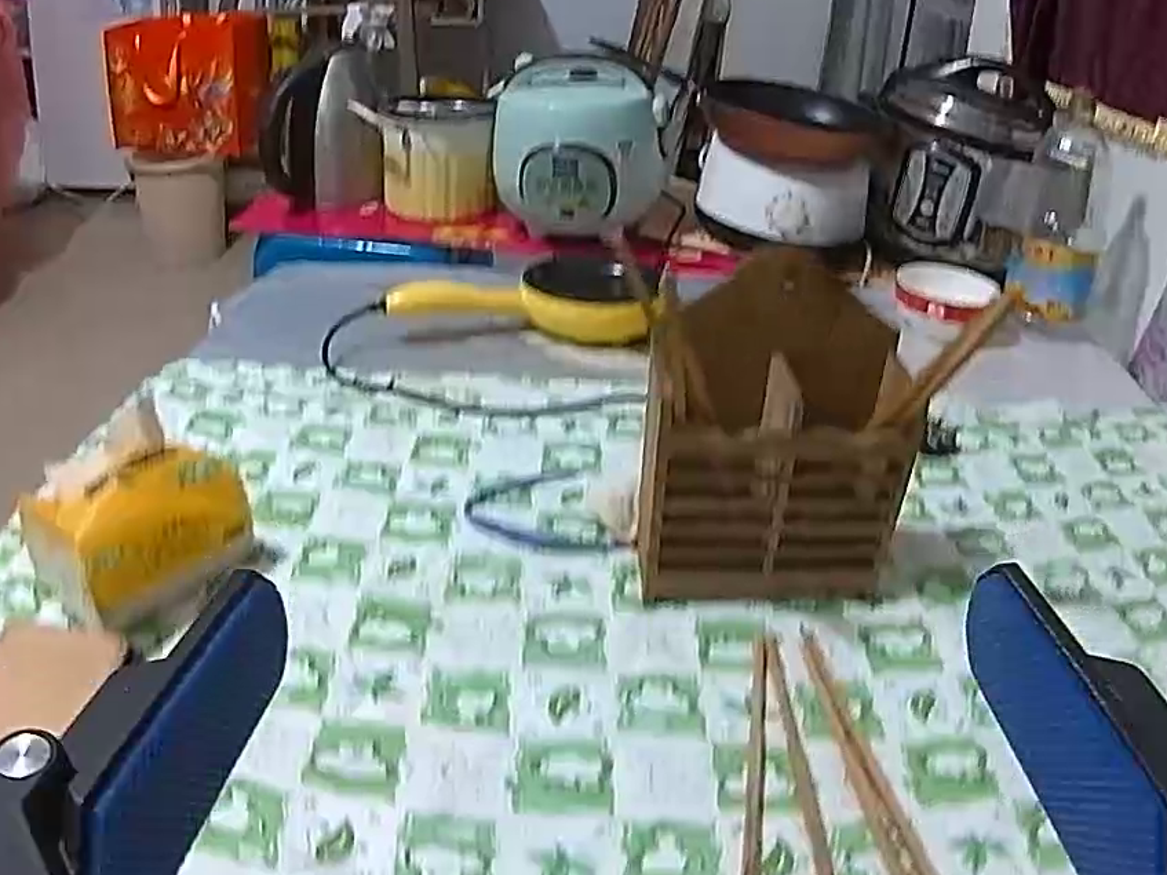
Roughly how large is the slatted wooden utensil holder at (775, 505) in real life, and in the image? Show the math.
True size ≈ 19.7 cm
Opposite edges: (779, 255), (779, 597)
Size in pixels = 597 − 255 = 342 px
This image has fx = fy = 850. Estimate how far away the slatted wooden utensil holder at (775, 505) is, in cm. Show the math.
Depth = focal length × true size ÷ size in pixels = 850 × 19.7 ÷ 342 = 49.0 cm
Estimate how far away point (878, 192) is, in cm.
109.2
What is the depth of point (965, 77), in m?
1.07
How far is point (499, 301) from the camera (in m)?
0.82
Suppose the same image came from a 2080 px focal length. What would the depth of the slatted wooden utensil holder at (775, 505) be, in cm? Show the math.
Depth = focal length × true size ÷ size in pixels = 2080 × 19.7 ÷ 342 = 119.8 cm
